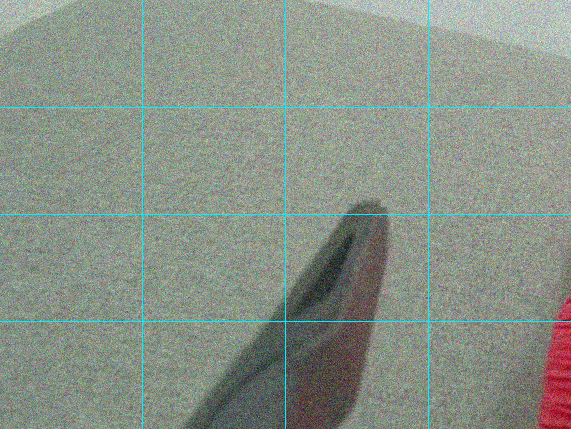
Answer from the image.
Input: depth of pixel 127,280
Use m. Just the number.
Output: 0.245
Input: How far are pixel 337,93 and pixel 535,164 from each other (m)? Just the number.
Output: 0.105
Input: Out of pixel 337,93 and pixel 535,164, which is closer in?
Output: pixel 535,164
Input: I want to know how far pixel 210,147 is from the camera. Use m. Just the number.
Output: 0.303
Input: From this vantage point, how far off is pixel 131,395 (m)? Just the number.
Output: 0.210
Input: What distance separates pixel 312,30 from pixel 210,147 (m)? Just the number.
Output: 0.143
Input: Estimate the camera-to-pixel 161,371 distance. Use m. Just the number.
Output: 0.215
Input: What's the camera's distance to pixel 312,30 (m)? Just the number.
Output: 0.413
